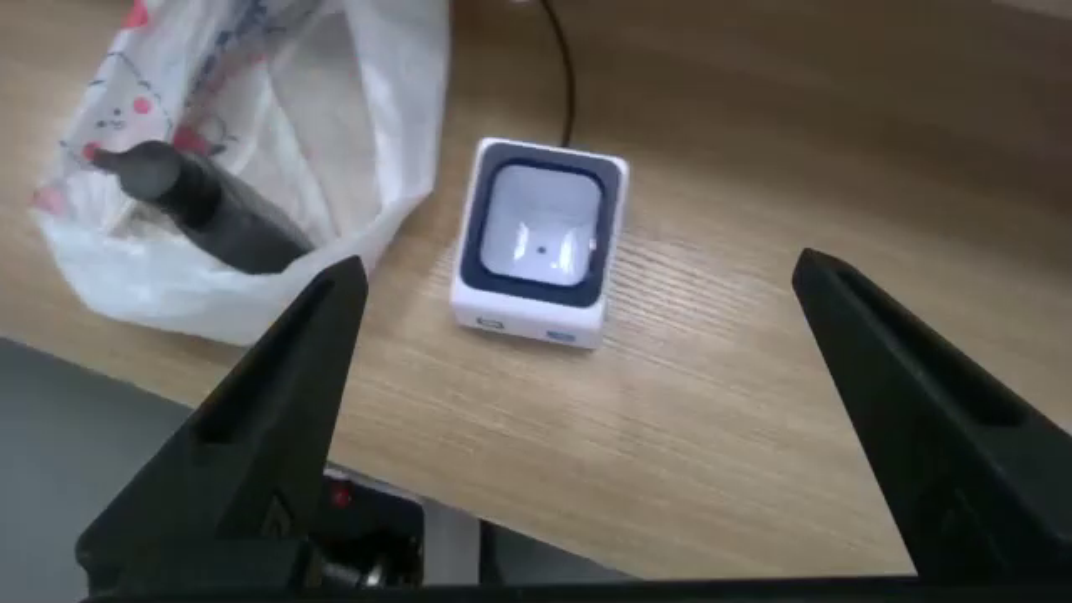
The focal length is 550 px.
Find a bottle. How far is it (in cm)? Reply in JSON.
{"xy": [201, 208], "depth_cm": 28.1}
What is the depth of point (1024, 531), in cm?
6.4
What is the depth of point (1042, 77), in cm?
40.2
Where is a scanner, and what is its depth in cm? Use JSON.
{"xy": [540, 243], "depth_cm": 31.8}
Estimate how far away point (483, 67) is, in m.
0.414
